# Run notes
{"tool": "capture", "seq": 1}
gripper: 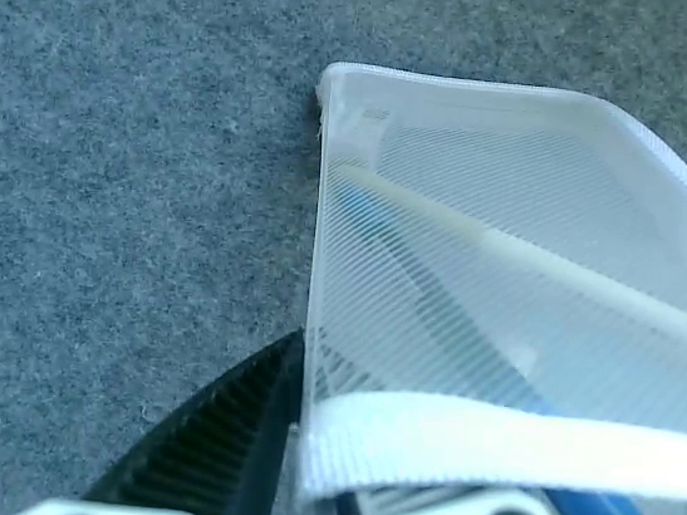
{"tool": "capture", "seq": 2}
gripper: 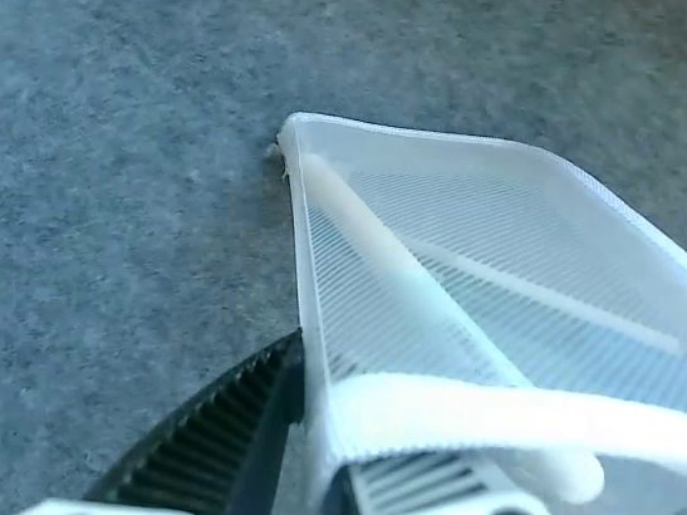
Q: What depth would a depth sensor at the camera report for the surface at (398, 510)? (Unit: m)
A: 0.083
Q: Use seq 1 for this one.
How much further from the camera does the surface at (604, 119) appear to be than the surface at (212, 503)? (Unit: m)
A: 0.182
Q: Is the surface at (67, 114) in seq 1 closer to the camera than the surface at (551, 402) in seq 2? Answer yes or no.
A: no
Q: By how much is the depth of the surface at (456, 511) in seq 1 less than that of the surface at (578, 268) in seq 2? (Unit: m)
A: 0.173
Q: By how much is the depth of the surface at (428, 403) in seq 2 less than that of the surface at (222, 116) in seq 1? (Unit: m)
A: 0.155
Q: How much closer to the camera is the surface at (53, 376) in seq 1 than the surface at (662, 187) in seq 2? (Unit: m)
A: 0.063
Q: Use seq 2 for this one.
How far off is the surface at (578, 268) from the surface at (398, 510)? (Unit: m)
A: 0.191
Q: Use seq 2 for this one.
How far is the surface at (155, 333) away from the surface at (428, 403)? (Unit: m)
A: 0.176
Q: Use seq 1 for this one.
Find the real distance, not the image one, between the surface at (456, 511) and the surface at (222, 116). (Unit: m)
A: 0.220
